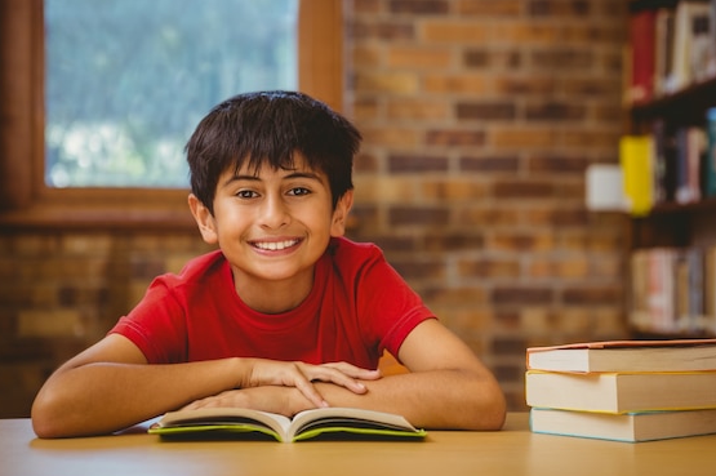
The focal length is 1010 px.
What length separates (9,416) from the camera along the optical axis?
11.5ft

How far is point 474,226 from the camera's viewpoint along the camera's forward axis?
3737 mm

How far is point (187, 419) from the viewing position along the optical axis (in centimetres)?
122

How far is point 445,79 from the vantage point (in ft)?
12.2

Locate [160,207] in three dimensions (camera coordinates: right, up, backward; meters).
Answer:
(-0.73, 0.11, -3.72)

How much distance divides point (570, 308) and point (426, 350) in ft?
7.59

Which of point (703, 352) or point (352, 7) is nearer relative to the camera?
point (703, 352)

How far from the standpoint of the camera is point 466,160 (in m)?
3.73

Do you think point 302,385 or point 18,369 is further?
point 18,369

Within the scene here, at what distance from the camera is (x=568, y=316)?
378 centimetres

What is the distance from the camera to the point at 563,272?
149 inches

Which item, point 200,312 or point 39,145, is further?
point 39,145

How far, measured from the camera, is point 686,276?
11.2ft

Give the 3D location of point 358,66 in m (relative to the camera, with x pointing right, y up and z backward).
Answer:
(0.00, 0.63, -3.71)

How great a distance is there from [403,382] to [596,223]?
2.57m

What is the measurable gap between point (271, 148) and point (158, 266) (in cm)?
212

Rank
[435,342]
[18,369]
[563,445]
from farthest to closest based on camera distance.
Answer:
1. [18,369]
2. [435,342]
3. [563,445]

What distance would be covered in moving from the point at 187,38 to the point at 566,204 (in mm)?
1546

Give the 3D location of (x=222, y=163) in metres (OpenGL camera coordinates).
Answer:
(-0.22, 0.12, -1.63)

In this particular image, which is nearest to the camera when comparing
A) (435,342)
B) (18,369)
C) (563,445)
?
(563,445)

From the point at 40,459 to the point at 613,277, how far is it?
3.01m

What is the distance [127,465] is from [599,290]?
9.77 feet

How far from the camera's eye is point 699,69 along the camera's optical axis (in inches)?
132
